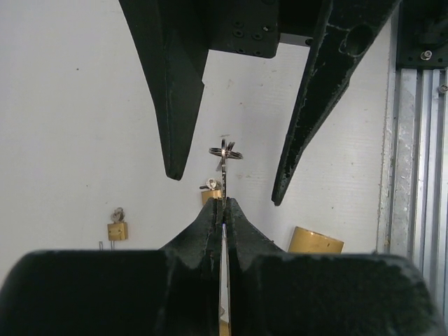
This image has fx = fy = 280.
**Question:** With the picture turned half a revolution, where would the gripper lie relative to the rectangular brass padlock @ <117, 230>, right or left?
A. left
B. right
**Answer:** A.

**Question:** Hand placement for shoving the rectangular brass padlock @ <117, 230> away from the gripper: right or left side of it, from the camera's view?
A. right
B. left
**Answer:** A.

